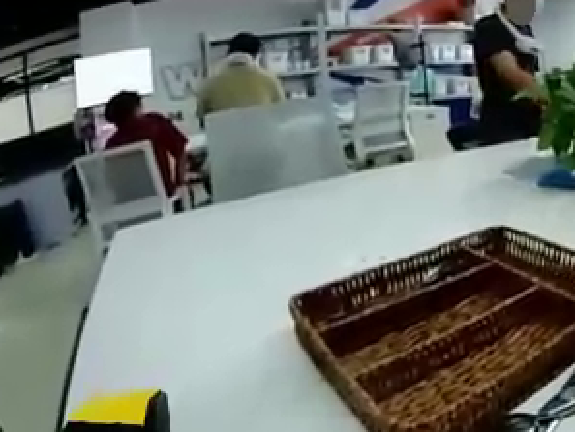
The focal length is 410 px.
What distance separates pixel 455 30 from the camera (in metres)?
4.566

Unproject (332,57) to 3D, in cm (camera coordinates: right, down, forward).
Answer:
(44.2, -179.0, 439.2)

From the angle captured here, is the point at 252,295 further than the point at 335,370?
Yes

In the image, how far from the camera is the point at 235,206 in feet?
3.673

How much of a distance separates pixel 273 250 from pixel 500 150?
964 millimetres

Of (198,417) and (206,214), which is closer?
(198,417)

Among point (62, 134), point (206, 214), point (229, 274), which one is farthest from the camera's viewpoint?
point (62, 134)

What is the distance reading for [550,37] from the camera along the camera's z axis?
4.514 meters

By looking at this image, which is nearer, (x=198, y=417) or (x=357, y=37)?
(x=198, y=417)

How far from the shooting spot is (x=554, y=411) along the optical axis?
0.907 feet

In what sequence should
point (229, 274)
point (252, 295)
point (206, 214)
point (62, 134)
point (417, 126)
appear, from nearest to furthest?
point (252, 295)
point (229, 274)
point (206, 214)
point (417, 126)
point (62, 134)

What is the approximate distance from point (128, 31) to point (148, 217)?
293.1 centimetres

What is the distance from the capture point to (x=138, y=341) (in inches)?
20.95

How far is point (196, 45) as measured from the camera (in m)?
4.147

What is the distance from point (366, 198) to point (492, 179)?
1.136 ft

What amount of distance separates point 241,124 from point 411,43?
12.298ft

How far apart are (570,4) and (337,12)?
3.234m

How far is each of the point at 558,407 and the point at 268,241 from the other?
62.2cm

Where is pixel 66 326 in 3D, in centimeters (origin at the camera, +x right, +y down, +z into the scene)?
(-140.2, 65.8, 220.4)

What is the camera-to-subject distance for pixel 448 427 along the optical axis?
27.4 centimetres

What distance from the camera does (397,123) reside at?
9.224 ft

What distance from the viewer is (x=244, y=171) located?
1.346 m

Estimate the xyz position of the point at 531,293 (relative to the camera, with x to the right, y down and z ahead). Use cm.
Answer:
(26.7, 9.1, 39.4)
